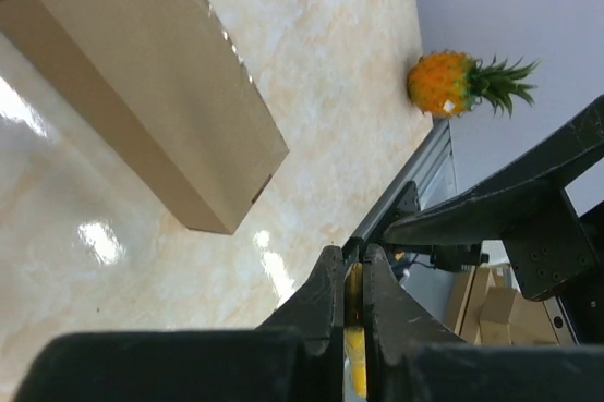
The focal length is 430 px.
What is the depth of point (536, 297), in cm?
22.7
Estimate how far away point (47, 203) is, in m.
0.247
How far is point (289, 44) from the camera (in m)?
0.426
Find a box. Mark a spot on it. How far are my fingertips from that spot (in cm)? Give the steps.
Where the fingertips would meet: at (357, 257), depth ≈ 14.9 cm
Box: at (117, 26), depth ≈ 22.2 cm
Ahead = object depth − fingertip depth = 22.2 − 14.9 = 7.3 cm
Right of the fingertips ≈ -12.6 cm
Down from the fingertips ≈ -11.2 cm
Distance = √(ahead² + right² + down²) = √(7.3² + (-12.6)² + (-11.2)²) = 18.4 cm
